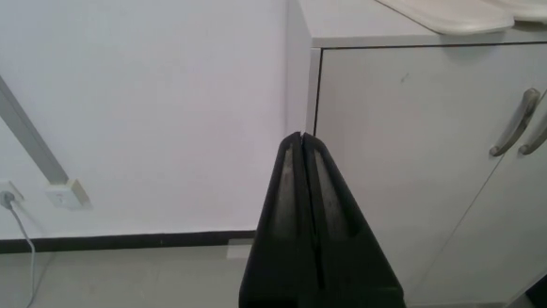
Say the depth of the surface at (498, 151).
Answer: About 32 centimeters
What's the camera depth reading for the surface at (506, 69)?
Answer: About 27 centimeters
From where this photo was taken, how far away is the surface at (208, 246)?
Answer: About 83 centimeters
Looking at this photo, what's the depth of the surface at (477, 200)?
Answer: About 39 centimeters
